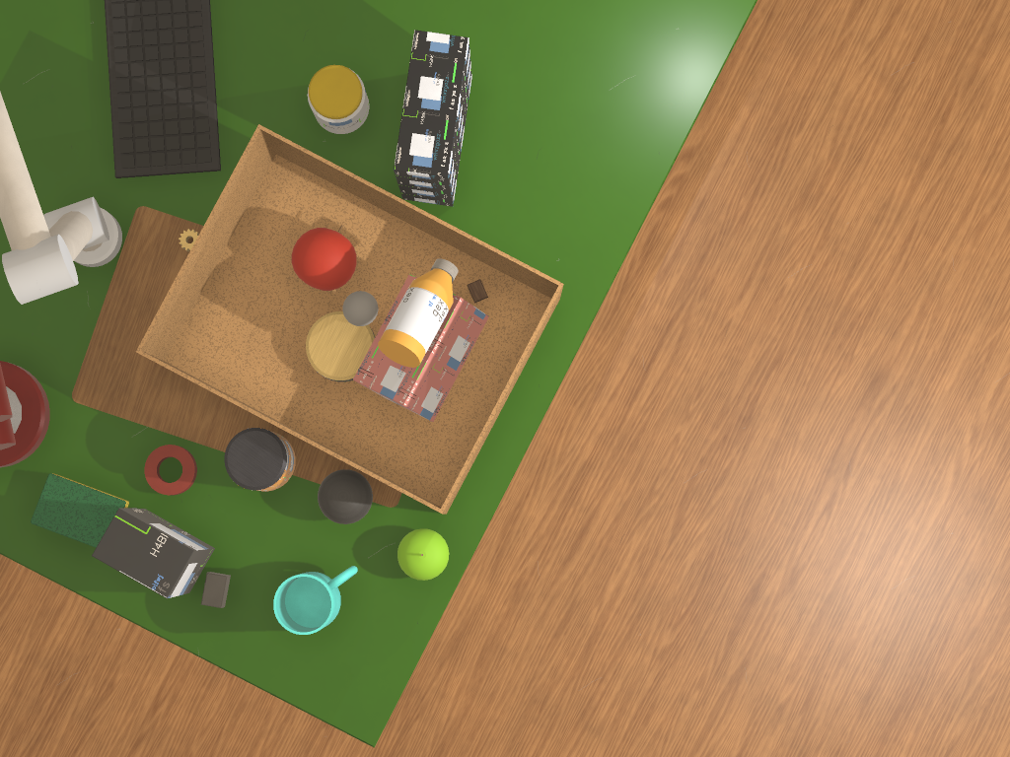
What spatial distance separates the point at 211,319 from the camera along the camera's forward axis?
2568mm

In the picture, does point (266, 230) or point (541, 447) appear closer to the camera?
point (266, 230)

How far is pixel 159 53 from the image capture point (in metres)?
2.58

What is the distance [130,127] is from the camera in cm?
257.1

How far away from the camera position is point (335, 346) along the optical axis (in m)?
2.53

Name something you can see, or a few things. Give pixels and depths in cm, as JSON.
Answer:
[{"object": "jar", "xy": [338, 99], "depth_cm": 248.9}, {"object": "ball", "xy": [360, 309], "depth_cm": 249.5}]

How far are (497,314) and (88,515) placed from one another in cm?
55.6

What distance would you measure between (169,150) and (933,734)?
149.1 cm

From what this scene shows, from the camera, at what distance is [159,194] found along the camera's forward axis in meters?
2.58

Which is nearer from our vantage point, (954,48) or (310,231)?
(310,231)

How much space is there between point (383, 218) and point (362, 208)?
2.9 cm

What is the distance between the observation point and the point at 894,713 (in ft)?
10.48

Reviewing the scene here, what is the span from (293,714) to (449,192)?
3.493 ft

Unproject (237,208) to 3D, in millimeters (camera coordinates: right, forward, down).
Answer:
(-324, 2519, -206)

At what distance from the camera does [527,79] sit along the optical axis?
2.59 metres

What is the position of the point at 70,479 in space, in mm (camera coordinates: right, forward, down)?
(-534, 2556, 124)

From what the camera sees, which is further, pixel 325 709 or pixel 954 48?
pixel 954 48

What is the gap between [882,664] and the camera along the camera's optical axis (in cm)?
319.9
